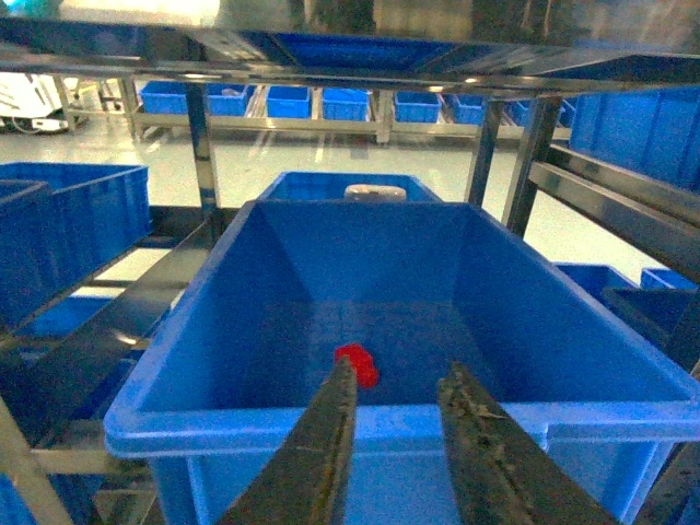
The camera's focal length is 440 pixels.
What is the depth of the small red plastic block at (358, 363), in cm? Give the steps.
Real span ≈ 6.0 cm
Edge pixels: (343, 347), (376, 382)
Span in pixels = √((376 - 343)² + (382 - 347)²) = 48 px
Depth = focal length · real span / span in pixels = 440 · 6.0 / 48 = 55.0 cm
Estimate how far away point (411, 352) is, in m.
0.598
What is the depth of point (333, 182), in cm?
105.9
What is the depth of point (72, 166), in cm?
103.7
